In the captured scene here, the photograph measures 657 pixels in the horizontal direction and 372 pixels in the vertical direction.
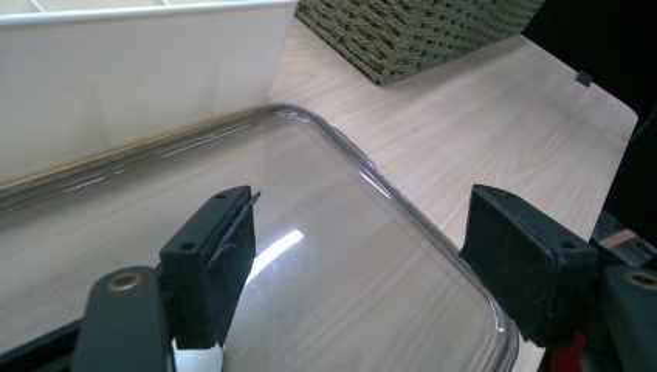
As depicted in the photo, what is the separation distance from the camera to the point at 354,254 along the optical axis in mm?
182

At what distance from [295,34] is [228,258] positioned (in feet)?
0.899

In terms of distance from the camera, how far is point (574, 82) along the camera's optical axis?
46.2 centimetres

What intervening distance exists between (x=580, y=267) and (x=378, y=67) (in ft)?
0.818

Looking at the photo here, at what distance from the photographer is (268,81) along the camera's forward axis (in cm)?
21.6

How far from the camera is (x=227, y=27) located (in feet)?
0.520

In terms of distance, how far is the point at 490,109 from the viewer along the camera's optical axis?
335mm

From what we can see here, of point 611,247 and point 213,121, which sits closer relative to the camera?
point 213,121

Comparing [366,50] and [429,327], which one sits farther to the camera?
[366,50]

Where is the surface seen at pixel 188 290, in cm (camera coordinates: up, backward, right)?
(-2.1, -6.7, -2.8)

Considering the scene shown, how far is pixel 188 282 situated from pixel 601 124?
19.65 inches

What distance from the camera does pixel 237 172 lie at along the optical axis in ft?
0.624

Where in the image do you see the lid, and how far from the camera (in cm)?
(349, 256), 18.0 cm

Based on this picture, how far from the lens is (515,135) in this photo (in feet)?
1.047

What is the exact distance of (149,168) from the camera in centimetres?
17.4

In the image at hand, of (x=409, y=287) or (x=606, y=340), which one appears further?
(x=409, y=287)

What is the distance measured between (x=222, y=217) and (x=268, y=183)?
11.2cm

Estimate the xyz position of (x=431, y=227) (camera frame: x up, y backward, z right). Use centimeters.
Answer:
(-2.5, -20.7, 6.3)
